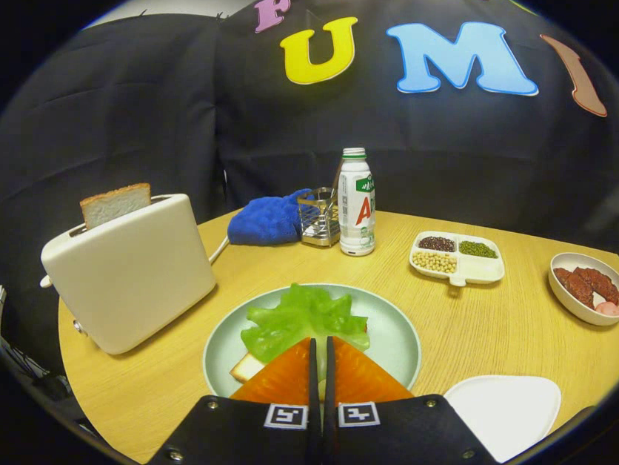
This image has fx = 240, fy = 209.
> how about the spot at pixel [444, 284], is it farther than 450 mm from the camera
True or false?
False
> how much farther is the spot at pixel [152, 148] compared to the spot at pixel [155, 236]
530 mm
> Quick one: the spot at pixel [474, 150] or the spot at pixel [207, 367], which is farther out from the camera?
The spot at pixel [474, 150]
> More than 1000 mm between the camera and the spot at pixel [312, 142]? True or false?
False
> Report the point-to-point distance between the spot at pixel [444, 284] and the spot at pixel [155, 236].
394 mm
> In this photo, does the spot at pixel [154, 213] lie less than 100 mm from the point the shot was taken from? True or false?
False
